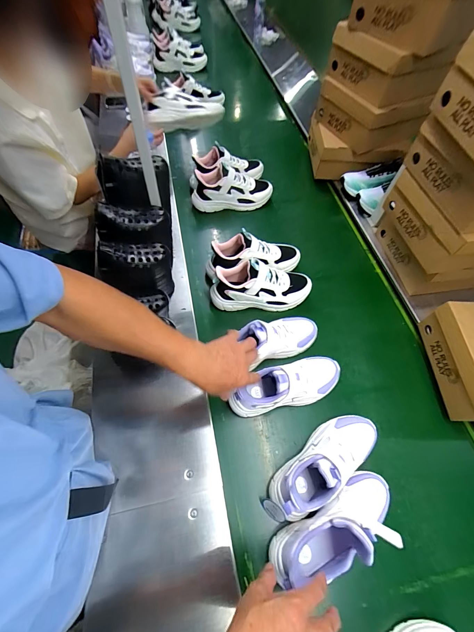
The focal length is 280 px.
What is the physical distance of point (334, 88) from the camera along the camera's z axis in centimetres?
85.8

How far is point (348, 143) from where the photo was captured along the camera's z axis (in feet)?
2.927

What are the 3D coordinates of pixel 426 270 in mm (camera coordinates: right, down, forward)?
(448, -107, 654)

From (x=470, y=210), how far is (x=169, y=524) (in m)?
0.788

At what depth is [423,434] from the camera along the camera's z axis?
0.609 metres

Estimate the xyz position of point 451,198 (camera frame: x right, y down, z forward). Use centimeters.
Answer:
(43.0, -23.6, 55.5)

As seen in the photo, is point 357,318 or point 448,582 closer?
point 448,582

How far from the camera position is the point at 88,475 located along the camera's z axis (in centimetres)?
40.6

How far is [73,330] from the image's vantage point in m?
0.336

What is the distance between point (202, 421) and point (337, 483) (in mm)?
375

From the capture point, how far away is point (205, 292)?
2.452 ft

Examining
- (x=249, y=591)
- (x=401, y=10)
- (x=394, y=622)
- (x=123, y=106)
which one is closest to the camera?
(x=249, y=591)

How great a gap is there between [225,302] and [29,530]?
0.538 m

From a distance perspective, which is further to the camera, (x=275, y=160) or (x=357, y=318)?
(x=275, y=160)

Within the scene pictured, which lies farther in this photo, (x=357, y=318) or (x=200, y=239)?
(x=200, y=239)

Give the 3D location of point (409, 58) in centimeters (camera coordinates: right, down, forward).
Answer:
(41.5, -61.8, 66.6)

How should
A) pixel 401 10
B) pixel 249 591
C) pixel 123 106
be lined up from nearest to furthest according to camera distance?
pixel 249 591, pixel 401 10, pixel 123 106

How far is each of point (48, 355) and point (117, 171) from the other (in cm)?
81.6

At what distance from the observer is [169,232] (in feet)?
2.086

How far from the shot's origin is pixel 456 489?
1.828 ft

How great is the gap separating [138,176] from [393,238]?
27.08 inches

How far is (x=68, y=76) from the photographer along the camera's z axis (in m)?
0.757

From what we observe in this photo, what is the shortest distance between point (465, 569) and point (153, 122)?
1.323 meters
